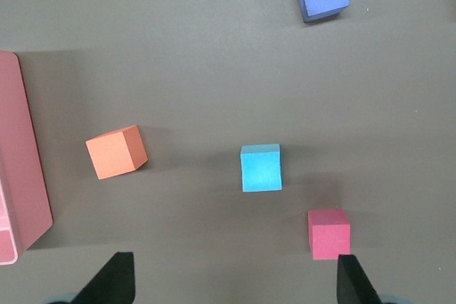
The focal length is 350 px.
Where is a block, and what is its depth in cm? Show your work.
Position in the image: (117, 152)
Endpoints: (92, 160), (142, 145)
Size in the image = √((142 - 92)² + (160 - 145)²) = 52 px
Actual size ≈ 7.7 cm
Depth = focal length × actual size / size in the image = 350 × 7.7 / 52 = 51.8 cm
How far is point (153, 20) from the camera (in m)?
0.54
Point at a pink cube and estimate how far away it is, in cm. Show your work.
Position in the image: (329, 225)
Endpoints: (329, 209), (329, 258)
Size in the image = 258 - 209 = 49 px
Actual size ≈ 7.7 cm
Depth = focal length × actual size / size in the image = 350 × 7.7 / 49 = 55.0 cm
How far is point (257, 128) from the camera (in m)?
0.56
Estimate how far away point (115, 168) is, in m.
0.52
